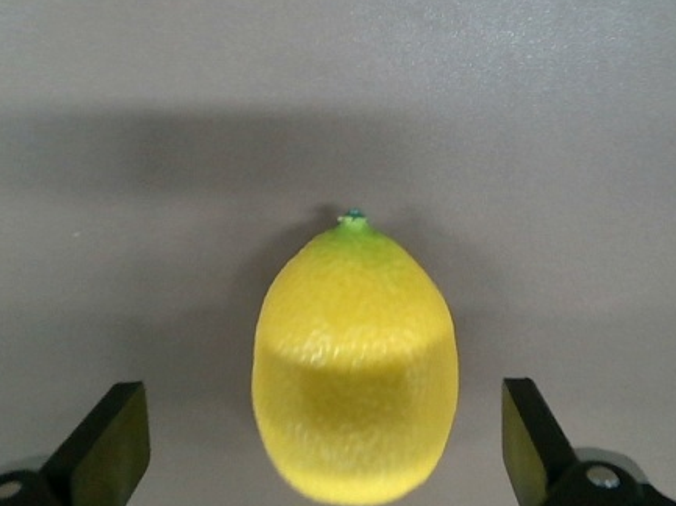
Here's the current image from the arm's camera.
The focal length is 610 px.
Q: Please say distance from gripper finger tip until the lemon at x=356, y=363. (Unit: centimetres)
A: 1.8 centimetres away.
